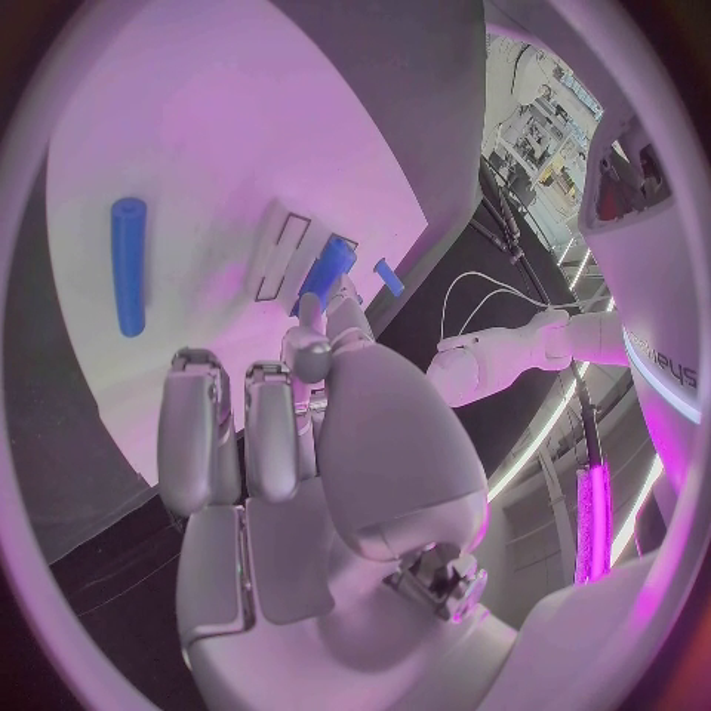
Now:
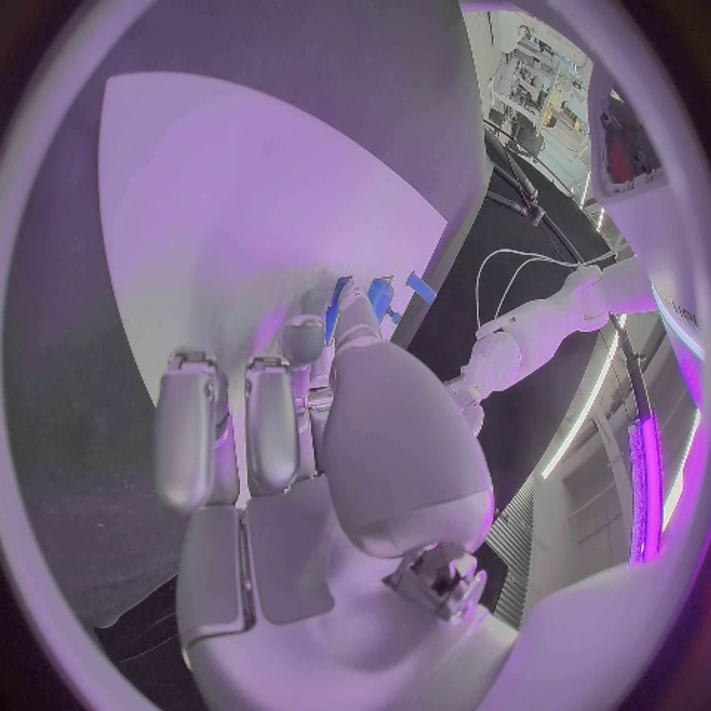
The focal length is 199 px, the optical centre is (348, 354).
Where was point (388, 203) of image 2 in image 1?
[371, 170]
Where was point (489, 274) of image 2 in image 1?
[459, 292]
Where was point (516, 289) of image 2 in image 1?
[483, 313]
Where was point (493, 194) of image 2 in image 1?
[478, 224]
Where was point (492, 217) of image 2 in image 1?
[472, 244]
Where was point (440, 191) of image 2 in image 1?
[427, 188]
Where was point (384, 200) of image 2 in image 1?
[367, 164]
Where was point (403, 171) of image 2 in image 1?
[393, 144]
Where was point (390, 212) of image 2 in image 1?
[371, 180]
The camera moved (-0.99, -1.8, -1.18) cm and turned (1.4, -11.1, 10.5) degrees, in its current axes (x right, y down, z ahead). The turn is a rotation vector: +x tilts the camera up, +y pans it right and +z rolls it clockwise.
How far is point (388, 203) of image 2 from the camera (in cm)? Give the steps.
Same point in image 1: (371, 170)
Lens distortion: too large to triangulate
Depth by eye ≈ 13.5 cm
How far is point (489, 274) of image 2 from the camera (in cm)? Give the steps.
Same point in image 1: (459, 292)
Lens distortion: too large to triangulate
Depth by eye ≈ 60.0 cm
